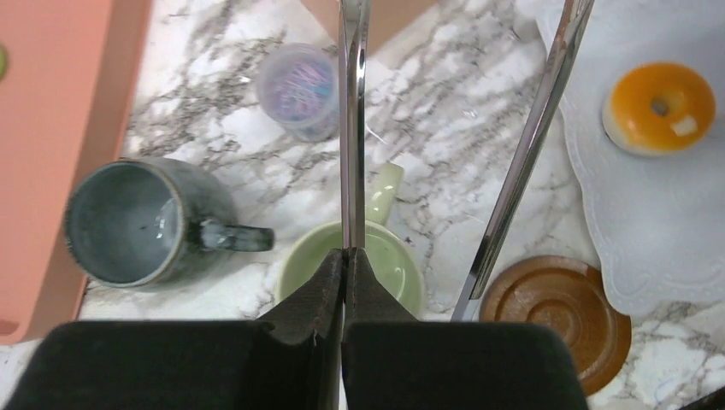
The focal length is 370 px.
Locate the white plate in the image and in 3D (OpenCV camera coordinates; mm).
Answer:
(650, 248), at (215, 29, 277)

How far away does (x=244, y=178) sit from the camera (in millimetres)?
312

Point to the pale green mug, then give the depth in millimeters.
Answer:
(393, 260), 270 millimeters

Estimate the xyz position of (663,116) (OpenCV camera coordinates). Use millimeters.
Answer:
(208, -65, 257)

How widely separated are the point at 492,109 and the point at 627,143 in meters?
0.100

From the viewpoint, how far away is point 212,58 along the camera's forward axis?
1.052 feet

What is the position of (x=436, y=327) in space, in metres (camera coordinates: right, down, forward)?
(0.007, 0.011, 0.035)

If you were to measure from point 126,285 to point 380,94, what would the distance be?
0.229 metres

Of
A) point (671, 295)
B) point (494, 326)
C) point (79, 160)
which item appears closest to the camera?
point (494, 326)

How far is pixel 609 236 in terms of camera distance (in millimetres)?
275

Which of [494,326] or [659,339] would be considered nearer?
[494,326]

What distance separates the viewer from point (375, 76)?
1.012 feet

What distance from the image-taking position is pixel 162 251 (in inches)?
11.64

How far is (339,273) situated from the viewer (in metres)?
0.114

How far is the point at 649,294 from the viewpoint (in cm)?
26.6

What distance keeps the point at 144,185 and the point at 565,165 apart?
1.054 ft

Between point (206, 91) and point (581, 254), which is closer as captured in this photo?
point (581, 254)

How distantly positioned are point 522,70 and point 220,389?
329 mm

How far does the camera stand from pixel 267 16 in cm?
31.9
